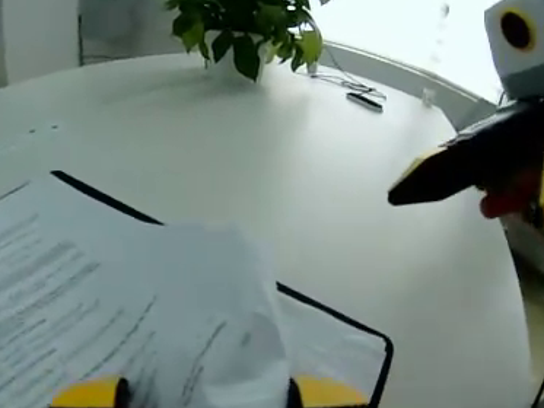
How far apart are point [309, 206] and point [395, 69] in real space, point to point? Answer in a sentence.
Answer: The estimated distance from point [395, 69] to point [309, 206] is 207.7 cm.
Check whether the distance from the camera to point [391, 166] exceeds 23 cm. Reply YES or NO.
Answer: YES
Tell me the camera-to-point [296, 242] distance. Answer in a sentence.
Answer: The z-distance from the camera to point [296, 242] is 22.4 cm.
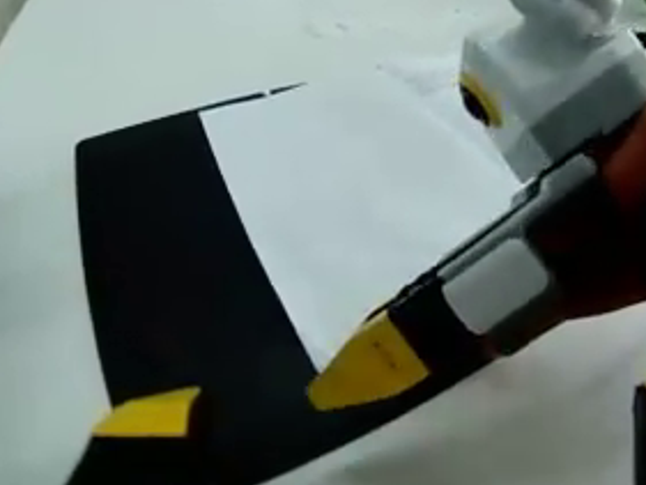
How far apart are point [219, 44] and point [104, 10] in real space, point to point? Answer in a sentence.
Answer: The estimated distance from point [104, 10] to point [219, 44] is 30.5 cm.
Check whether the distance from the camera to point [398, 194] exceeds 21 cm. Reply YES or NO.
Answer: YES
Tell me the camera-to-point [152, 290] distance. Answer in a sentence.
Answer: The z-distance from the camera to point [152, 290] is 27.2 cm.
